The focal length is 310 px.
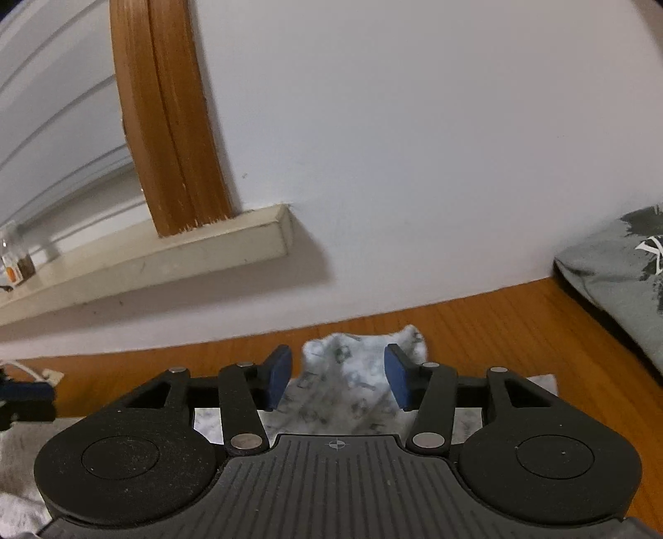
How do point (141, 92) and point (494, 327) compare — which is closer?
point (141, 92)

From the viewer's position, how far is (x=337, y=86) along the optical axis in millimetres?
185

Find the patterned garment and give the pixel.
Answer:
(344, 386)

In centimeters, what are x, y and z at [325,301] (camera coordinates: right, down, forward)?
(-1.2, 1.7, 26.8)

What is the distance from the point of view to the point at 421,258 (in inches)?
9.98

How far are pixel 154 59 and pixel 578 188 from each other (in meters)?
0.380

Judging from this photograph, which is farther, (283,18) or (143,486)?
(283,18)

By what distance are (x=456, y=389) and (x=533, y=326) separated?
0.598 ft

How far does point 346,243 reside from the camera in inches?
9.59

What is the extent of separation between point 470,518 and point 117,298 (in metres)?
0.331

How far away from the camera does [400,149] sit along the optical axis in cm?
21.0

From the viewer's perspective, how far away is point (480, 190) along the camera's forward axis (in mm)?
227

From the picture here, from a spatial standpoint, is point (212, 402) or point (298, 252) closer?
point (212, 402)

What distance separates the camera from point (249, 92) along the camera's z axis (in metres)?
0.181

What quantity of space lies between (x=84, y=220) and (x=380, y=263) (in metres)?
0.379

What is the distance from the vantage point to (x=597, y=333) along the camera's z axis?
18.6 centimetres

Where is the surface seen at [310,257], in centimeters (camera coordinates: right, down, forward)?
(-2.3, -1.9, 24.8)

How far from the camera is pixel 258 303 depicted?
0.266 metres
